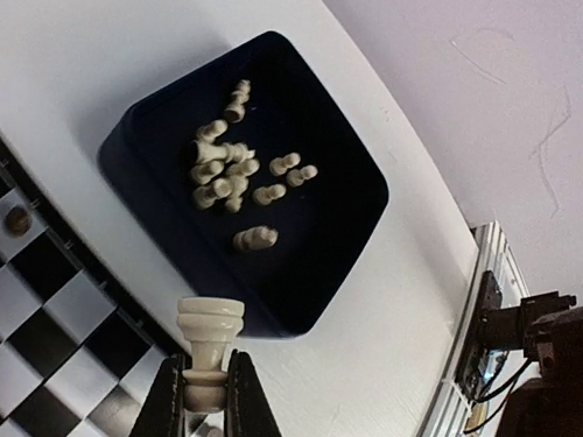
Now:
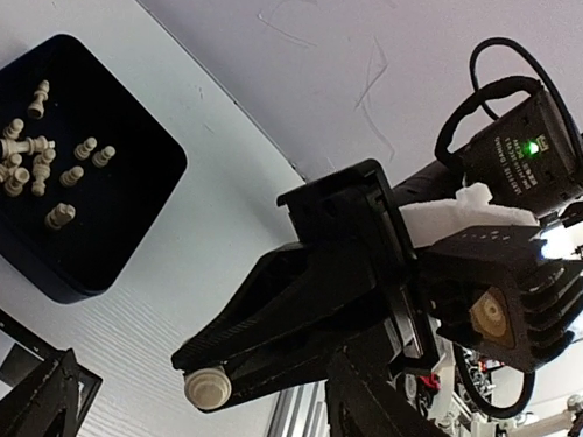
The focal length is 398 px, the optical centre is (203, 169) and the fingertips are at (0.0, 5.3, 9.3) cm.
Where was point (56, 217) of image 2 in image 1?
[252, 240]
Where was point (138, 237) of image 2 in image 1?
[339, 276]
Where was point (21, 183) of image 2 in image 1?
[218, 196]
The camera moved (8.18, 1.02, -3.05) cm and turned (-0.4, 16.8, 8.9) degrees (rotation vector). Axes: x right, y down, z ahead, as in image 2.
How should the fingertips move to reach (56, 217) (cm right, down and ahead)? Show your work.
Match in image 1: (252, 240)
Lens distortion: too large to triangulate
Estimated depth ≈ 30.9 cm
Right of the camera ≈ -12.1 cm
Down from the camera ≈ 3.9 cm
Offset = (right, down, depth) − fingertips = (-12.1, 3.9, 30.9) − (0.0, 5.3, 9.3) = (-12.1, -1.4, 21.6) cm
If I closed now, would that point be between the fingertips? no
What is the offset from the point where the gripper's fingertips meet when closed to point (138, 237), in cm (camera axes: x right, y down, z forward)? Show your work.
Match in image 1: (339, 276)
Lens distortion: too large to triangulate
Estimated depth ≈ 32.0 cm
Right of the camera ≈ -5.4 cm
Down from the camera ≈ 5.6 cm
Offset = (right, down, depth) − fingertips = (-5.4, 5.6, 32.0) − (0.0, 5.3, 9.3) = (-5.4, 0.3, 22.7) cm
If I closed now, would that point be between the fingertips? no
